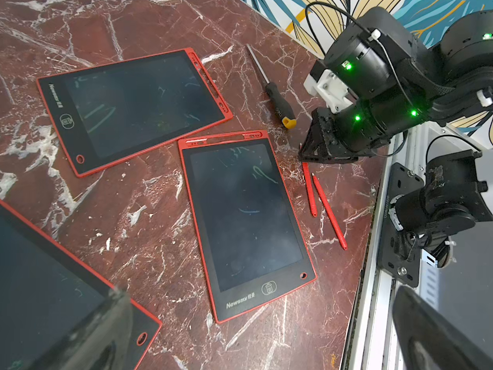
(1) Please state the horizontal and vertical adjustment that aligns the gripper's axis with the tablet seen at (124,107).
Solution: 191 mm left / 31 mm down
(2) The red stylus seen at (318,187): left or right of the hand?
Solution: Right
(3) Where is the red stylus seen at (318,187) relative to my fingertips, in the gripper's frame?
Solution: 93 mm right / 160 mm down / 294 mm forward
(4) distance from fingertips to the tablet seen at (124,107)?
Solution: 350 mm
